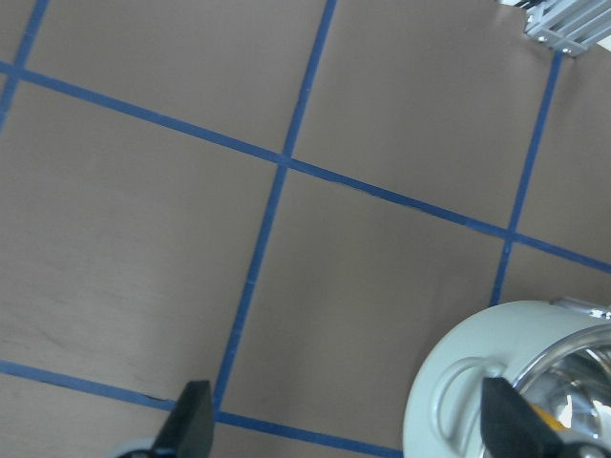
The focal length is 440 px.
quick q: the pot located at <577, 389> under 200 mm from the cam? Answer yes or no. no
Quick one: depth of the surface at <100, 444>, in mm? 373
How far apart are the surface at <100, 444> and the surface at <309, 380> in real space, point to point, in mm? 186
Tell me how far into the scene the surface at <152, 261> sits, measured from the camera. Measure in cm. 38.9
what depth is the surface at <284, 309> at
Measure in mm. 409
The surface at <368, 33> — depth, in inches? 17.3
